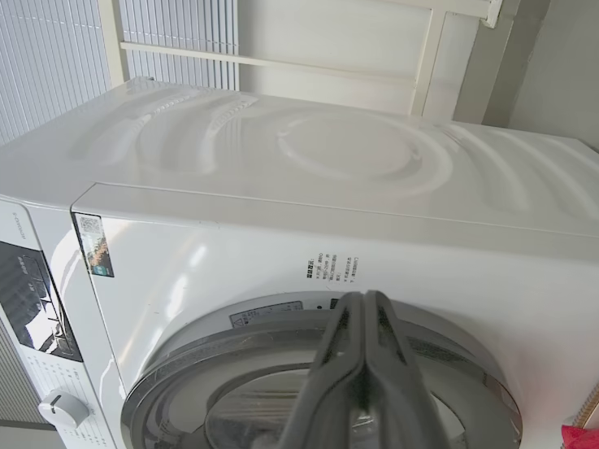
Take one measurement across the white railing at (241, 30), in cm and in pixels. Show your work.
True size ≈ 82.4 cm
Edge pixels: (102, 30), (441, 30)
Size in pixels = 441 - 102 = 339 px
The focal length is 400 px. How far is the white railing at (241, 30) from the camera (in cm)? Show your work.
Depth = focal length · true size / size in pixels = 400 · 82.4 / 339 = 97.2 cm
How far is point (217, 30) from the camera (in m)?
1.019
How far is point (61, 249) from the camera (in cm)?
36.2
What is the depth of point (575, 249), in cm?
38.5
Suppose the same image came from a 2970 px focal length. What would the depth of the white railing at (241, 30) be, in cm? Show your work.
Depth = focal length · true size / size in pixels = 2970 · 82.4 / 339 = 721.9 cm
